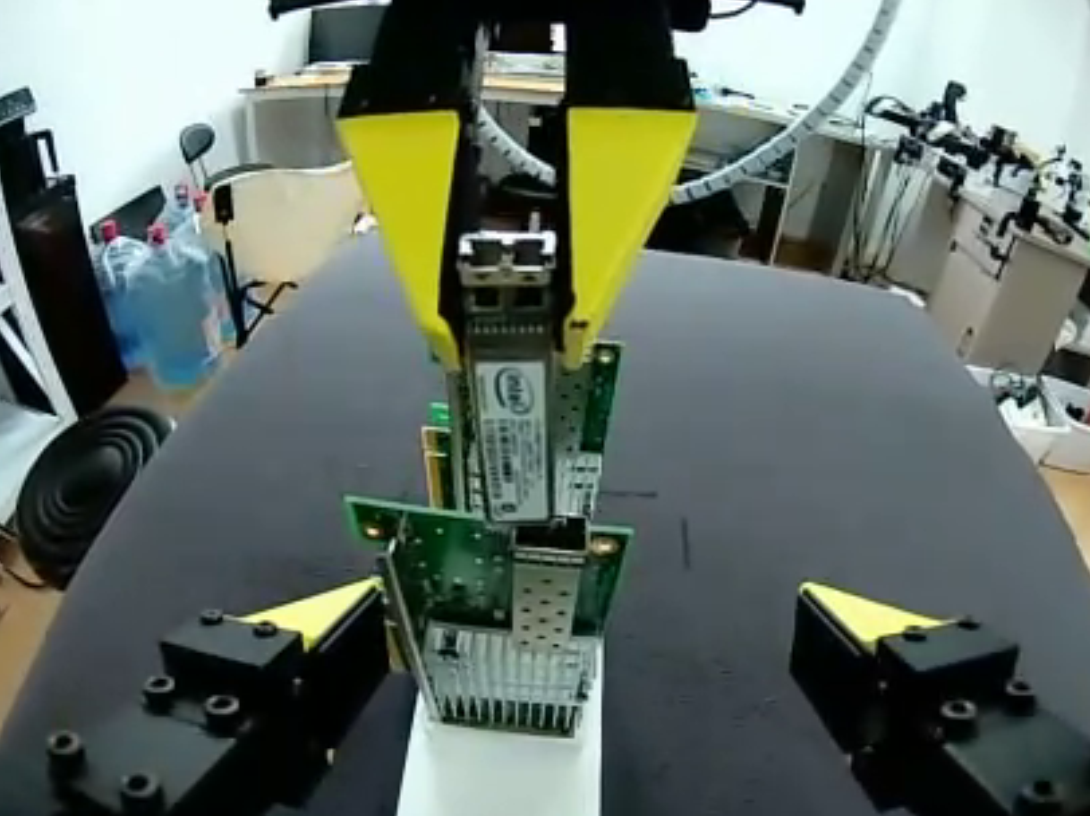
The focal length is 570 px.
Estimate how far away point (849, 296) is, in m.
0.61
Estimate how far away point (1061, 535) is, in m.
0.32
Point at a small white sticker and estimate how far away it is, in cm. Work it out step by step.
Pixel: (511, 385)
Edge pixels: (479, 442), (546, 440)
Apparent size = √((546 − 479)² + (442 − 440)²) = 67 px
True size ≈ 1.3 cm
Distance from the camera = focal length × true size ÷ apparent size = 570 × 1.3 ÷ 67 = 11.1 cm
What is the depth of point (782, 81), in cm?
242.8
